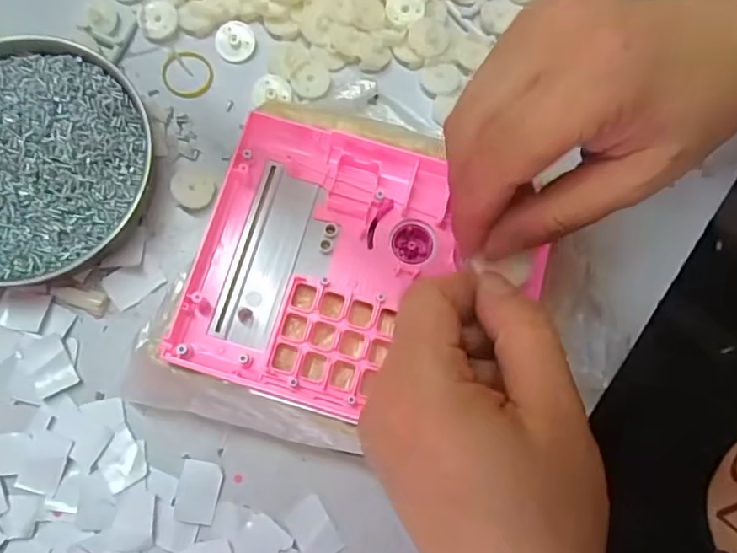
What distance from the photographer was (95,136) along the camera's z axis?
30.5 centimetres

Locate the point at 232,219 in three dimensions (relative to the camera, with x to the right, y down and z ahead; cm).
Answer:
(-6.9, -2.9, 29.1)

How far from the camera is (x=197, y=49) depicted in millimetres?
339

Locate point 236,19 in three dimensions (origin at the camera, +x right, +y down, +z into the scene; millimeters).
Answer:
(-78, -152, 340)

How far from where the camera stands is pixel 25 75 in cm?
30.9

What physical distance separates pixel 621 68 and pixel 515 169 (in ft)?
0.132

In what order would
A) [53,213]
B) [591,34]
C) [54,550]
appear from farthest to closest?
[53,213], [54,550], [591,34]

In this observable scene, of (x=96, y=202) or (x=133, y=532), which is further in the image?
(x=96, y=202)

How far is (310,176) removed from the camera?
299mm

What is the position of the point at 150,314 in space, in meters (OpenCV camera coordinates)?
(-0.117, 0.021, 0.306)

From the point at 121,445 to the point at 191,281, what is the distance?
92 millimetres

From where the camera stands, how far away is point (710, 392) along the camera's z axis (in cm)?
33.9

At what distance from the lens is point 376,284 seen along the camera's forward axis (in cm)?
28.8

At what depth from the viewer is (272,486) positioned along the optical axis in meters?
0.294

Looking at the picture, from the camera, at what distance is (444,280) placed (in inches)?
8.44

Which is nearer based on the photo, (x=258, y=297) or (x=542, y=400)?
(x=542, y=400)

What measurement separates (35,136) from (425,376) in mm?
256

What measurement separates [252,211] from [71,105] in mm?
118

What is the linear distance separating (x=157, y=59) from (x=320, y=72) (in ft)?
0.316

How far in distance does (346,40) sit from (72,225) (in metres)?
0.187

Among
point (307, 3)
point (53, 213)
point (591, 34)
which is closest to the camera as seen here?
point (591, 34)

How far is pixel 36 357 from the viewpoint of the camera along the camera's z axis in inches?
11.33
